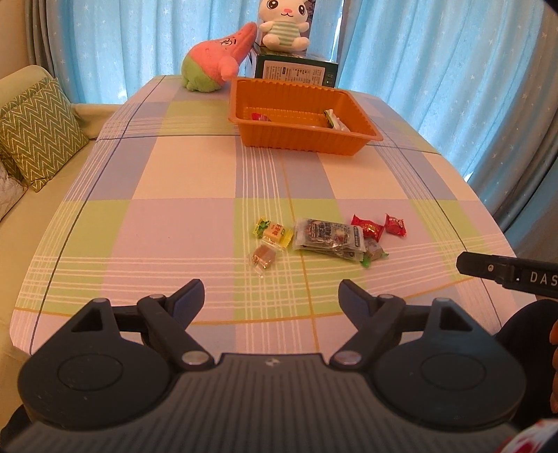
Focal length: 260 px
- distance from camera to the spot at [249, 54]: 26.4 inches.
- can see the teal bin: N.
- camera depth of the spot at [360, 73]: 32.8 inches.
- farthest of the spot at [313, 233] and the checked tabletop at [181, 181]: The checked tabletop at [181, 181].
